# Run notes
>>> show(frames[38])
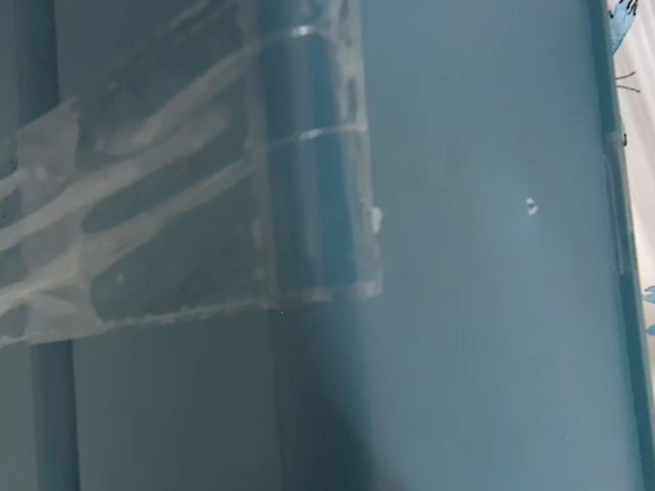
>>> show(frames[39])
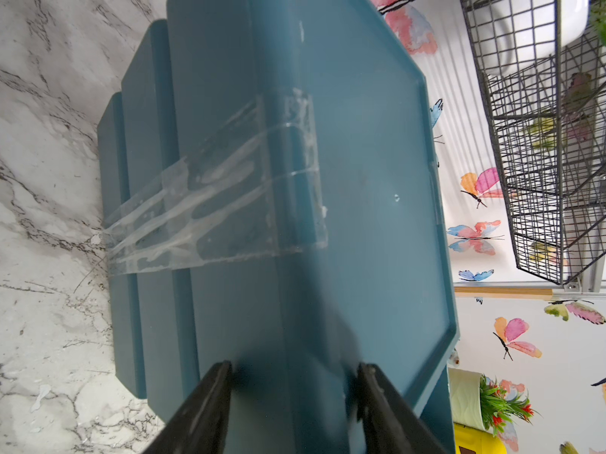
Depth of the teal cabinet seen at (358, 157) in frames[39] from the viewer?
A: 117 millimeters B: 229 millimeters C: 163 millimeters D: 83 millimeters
A
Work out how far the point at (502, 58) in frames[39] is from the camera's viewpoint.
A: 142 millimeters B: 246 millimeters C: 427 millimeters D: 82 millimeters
B
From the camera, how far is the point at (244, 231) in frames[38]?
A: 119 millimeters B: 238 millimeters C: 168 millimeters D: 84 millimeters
D
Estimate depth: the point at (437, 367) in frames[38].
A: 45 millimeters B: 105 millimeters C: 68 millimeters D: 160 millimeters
B
